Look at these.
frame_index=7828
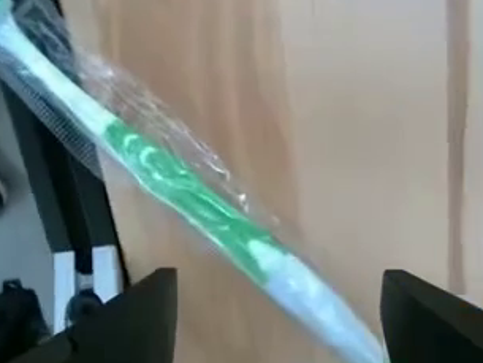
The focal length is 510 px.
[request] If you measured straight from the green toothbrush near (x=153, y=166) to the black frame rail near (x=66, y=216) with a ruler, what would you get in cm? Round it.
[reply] 3 centimeters
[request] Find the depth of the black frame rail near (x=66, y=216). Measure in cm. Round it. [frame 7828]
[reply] 15 centimeters
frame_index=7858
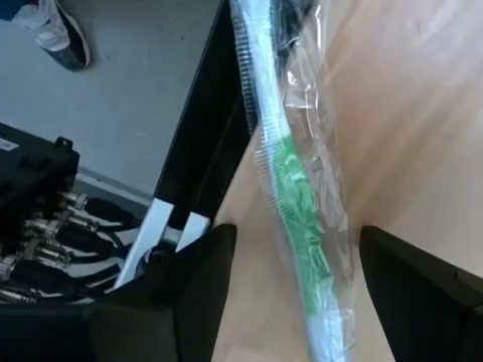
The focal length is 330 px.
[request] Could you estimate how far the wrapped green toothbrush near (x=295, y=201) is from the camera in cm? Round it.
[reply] 8 centimeters
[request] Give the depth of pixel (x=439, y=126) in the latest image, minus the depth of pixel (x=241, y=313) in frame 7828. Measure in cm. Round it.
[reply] -9 centimeters
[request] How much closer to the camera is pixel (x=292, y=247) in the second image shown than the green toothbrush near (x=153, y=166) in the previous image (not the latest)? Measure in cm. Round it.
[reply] 5 centimeters
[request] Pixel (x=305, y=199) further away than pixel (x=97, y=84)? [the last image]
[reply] no
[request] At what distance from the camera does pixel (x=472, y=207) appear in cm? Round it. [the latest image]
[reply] 7 centimeters
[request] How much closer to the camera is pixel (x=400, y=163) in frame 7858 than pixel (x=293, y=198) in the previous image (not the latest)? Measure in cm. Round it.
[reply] 8 centimeters
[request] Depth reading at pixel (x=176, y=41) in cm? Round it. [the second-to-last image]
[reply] 13 centimeters
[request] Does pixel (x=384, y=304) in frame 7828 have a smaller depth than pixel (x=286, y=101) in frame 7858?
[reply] no
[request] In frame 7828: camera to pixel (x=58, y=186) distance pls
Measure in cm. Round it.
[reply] 14 centimeters
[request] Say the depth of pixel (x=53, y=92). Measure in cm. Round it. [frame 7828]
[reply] 13 centimeters
